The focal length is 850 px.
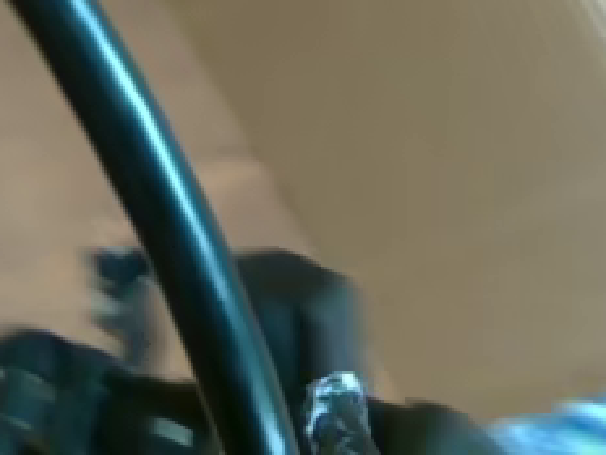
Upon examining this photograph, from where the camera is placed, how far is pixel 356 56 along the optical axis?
95.1 centimetres

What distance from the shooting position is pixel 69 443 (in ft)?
1.32

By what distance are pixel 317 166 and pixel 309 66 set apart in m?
0.12

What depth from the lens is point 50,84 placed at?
83.0 cm

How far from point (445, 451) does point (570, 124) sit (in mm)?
557

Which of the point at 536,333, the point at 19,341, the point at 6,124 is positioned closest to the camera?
the point at 19,341

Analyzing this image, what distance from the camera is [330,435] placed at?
0.274 feet

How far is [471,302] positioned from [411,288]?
2.87 inches

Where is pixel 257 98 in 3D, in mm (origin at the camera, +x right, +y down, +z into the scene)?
(-56, -159, 1026)

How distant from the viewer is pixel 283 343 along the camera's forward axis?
0.38 meters

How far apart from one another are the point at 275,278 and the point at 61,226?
0.43 m

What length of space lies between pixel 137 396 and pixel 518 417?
69.5cm

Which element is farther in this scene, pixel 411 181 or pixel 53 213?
pixel 411 181

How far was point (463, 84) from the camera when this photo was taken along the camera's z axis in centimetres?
90.9

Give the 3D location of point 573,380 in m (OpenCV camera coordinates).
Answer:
(0.303, 0.169, 0.974)

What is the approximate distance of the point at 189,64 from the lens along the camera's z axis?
1.02 metres

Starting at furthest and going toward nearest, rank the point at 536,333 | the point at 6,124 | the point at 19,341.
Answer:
the point at 536,333, the point at 6,124, the point at 19,341

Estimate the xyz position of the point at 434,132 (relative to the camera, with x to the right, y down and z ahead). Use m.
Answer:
(0.147, -0.107, 0.941)

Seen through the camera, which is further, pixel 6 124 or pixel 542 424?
pixel 542 424

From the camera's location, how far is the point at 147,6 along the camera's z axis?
99.8 cm

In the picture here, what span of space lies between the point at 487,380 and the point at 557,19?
0.43 metres

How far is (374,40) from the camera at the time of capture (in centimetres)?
93.5
